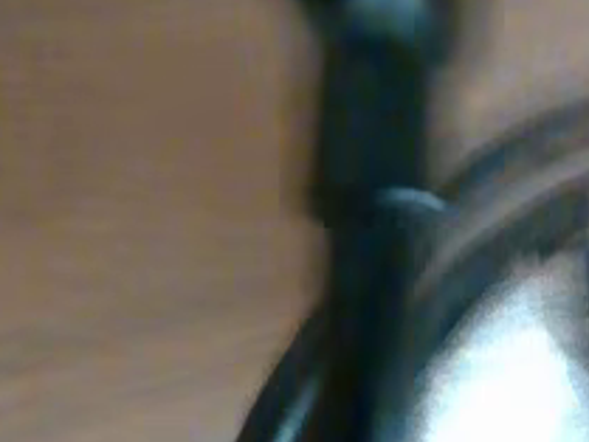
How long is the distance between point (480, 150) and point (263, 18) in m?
0.07

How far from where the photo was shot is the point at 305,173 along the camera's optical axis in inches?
8.98

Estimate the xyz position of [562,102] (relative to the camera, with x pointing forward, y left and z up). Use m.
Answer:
(0.259, -0.073, 0.032)

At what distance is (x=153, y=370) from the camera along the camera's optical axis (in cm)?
21.5

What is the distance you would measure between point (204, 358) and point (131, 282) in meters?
0.03

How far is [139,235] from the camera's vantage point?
0.21 metres

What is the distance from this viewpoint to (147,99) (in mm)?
211

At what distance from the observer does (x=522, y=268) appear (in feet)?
0.85

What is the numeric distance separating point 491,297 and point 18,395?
129 millimetres

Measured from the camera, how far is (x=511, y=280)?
0.26 metres

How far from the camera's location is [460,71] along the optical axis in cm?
24.5

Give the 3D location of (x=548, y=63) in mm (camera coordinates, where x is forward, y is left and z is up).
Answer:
(256, -68, 42)

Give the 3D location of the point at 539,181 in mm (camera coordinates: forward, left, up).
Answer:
(258, -67, 10)

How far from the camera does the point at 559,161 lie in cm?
26.1

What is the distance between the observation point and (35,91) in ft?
0.66
